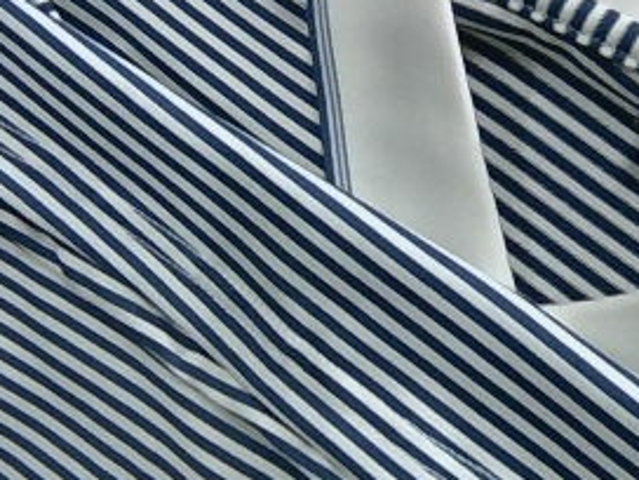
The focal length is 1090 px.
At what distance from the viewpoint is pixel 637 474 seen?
0.790 feet

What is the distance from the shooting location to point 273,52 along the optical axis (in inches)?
11.55

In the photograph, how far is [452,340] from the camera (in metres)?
0.26

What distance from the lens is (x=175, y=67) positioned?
1.000ft

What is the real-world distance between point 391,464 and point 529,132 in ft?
0.29

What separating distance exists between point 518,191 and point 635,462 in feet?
0.24

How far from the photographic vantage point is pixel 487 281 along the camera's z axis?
0.840 feet

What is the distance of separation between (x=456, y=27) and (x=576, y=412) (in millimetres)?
102

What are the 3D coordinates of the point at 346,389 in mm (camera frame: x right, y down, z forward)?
(7, 36, 267)

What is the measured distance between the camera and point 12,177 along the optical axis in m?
0.30

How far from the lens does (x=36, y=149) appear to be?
0.30 metres

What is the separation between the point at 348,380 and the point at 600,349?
0.06 metres

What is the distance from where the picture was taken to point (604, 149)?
0.26 meters

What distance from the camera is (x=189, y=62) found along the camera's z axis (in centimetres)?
30.3

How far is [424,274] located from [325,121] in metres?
0.05

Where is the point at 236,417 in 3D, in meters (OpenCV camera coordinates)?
(-0.021, 0.045, 0.281)

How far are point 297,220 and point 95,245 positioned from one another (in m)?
0.06

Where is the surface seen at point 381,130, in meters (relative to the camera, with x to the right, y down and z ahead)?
(0.016, -0.028, 0.274)
